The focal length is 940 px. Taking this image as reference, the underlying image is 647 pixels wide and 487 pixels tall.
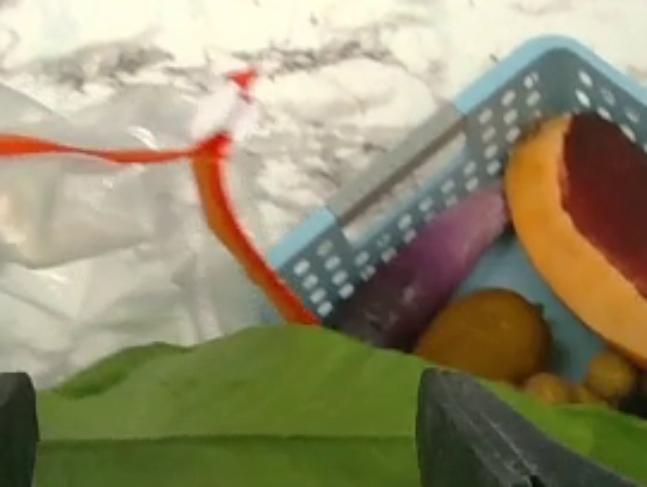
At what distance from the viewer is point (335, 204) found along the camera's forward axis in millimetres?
449

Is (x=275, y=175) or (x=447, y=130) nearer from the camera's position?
(x=447, y=130)

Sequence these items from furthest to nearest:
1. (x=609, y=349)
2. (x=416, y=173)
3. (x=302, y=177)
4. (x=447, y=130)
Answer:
1. (x=302, y=177)
2. (x=416, y=173)
3. (x=447, y=130)
4. (x=609, y=349)

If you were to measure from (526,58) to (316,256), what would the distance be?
13.9 centimetres

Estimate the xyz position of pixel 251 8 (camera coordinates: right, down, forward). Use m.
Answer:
(-0.048, -0.154, 0.622)

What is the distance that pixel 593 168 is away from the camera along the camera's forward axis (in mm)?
454

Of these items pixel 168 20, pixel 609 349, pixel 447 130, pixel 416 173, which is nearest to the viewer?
pixel 609 349

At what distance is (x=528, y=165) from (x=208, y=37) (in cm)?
24.4

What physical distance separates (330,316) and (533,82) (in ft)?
0.505

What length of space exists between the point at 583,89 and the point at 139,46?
11.79 inches

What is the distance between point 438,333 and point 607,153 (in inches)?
4.57

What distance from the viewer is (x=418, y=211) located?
0.489 metres

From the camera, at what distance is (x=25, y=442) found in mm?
136

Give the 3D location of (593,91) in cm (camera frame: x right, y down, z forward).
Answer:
(13.1, -7.4, 46.8)

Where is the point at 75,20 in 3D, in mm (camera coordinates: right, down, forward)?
(-173, -155, 650)

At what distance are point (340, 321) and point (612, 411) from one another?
0.140 m

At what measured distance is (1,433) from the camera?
4.87 inches

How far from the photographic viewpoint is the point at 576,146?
1.533ft

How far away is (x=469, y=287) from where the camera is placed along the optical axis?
19.65 inches

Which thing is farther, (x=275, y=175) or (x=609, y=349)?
(x=275, y=175)

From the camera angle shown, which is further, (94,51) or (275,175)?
(94,51)

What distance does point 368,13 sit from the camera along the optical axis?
60.1 cm

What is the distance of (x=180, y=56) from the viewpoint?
2.022 ft
